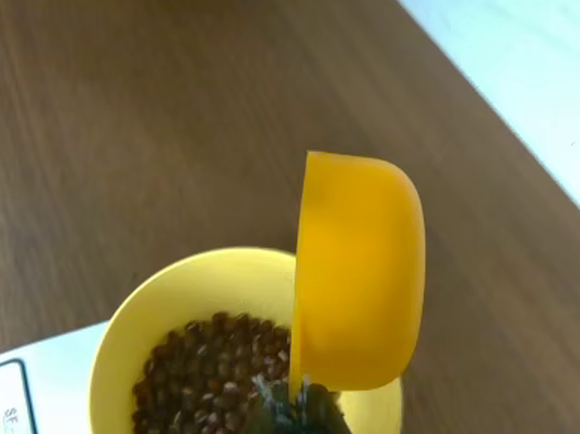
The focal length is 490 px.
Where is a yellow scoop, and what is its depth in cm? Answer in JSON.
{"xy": [361, 253], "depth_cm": 11.4}
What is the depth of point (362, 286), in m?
0.11
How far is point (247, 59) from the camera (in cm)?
43.7
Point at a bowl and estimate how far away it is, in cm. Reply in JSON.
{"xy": [235, 281], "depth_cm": 23.0}
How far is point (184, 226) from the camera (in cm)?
32.1
